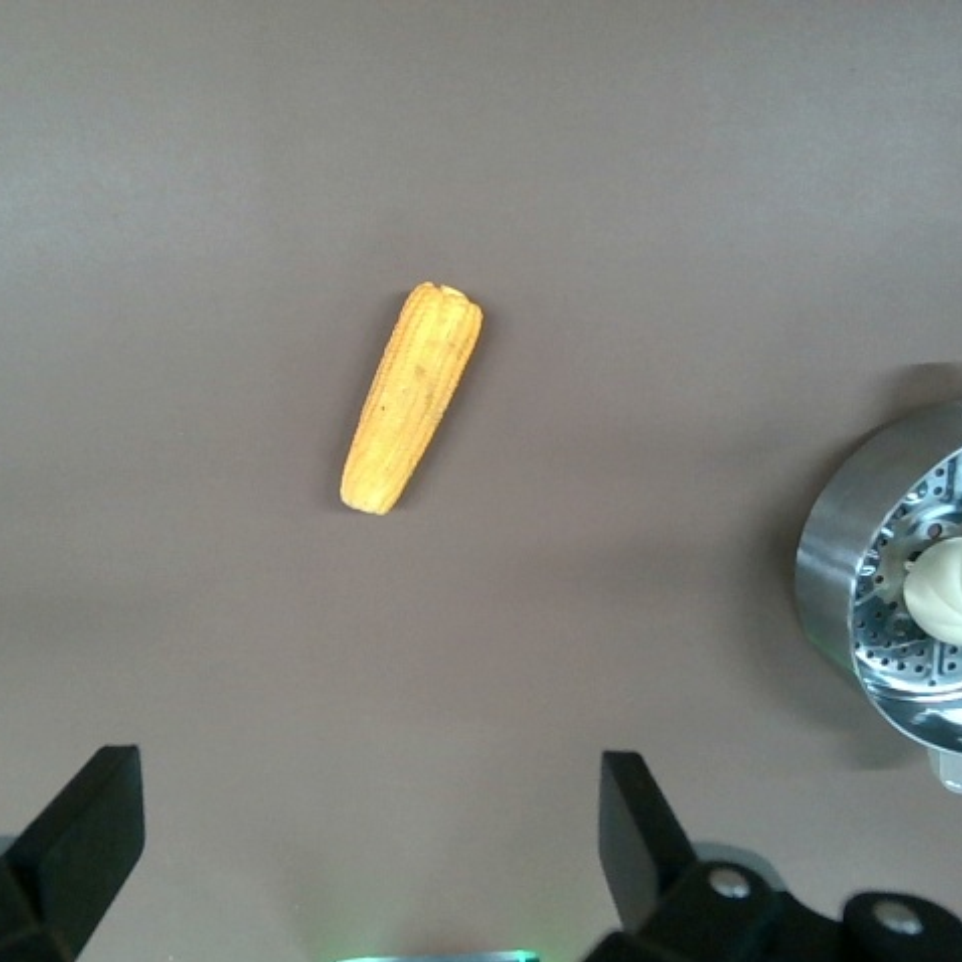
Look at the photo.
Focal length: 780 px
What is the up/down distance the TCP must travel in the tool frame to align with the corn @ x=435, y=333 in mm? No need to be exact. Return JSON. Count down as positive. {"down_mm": -117}
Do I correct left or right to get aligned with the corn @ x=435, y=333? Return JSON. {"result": "right"}
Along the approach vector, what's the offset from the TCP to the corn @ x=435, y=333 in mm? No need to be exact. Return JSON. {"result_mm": 335}
